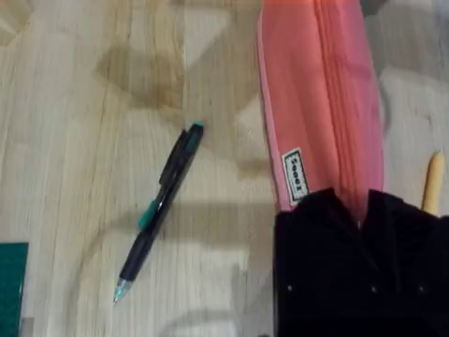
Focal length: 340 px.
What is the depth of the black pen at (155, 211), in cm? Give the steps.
True size ≈ 14.7 cm
Opposite edges: (113, 301), (197, 122)
Size in the image = sqrt((197 - 113)^2 + (301 - 122)^2) = 198 px
Depth = focal length * true size / size in the image = 340 * 14.7 / 198 = 25.2 cm
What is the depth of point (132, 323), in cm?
24.6
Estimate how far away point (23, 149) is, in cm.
26.9
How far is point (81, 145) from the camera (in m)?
0.27
